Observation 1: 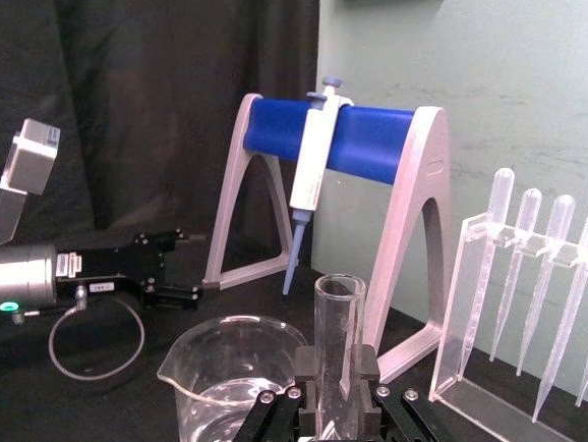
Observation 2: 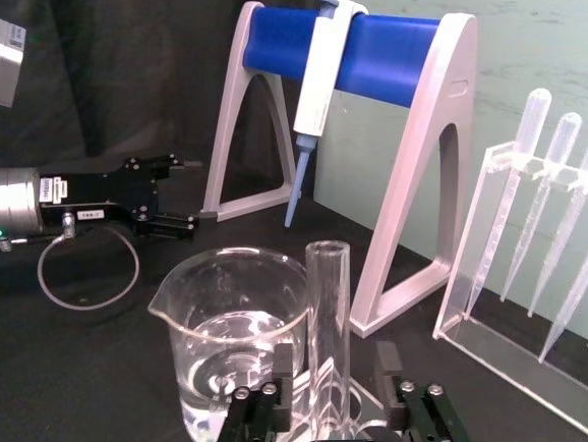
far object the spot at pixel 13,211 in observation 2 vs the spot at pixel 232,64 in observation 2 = The spot at pixel 232,64 in observation 2
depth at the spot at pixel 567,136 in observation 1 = 60.6 centimetres
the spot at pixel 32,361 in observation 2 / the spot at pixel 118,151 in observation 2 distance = 53.6 centimetres
